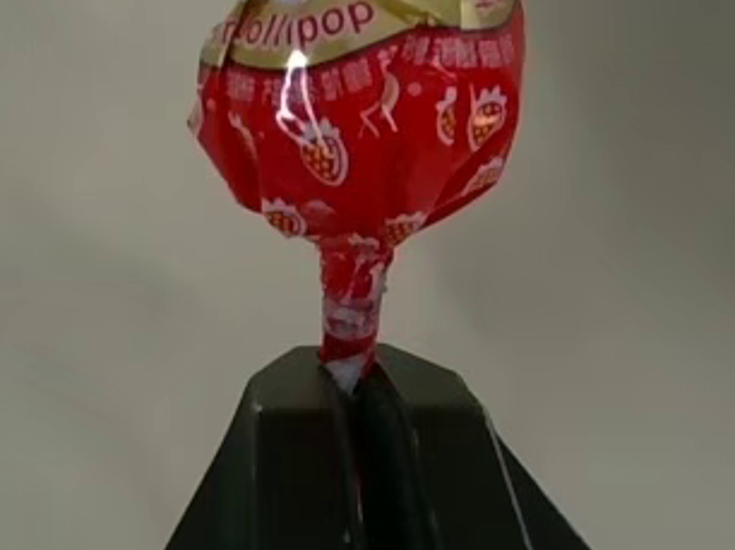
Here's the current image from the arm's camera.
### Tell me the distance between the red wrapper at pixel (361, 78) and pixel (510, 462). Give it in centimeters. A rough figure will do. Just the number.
3

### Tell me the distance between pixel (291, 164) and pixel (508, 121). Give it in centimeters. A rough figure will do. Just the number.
2

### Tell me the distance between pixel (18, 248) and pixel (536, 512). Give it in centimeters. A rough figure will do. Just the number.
9

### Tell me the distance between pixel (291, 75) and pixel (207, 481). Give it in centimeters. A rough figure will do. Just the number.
3

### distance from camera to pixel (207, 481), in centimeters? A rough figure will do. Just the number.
7

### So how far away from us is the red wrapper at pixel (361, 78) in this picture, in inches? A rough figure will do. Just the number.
3

